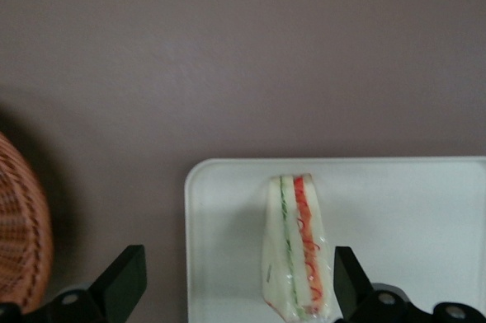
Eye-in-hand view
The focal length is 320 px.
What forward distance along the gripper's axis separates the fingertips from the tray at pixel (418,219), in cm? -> 21.1 centimeters
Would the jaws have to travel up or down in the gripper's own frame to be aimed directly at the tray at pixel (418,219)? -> down
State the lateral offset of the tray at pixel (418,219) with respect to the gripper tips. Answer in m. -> right: 0.197 meters
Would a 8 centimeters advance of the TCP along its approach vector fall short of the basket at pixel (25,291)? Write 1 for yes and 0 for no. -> 1
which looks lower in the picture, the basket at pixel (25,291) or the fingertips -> the basket at pixel (25,291)
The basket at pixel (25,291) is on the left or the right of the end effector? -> left
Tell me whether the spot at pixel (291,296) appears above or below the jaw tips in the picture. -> below
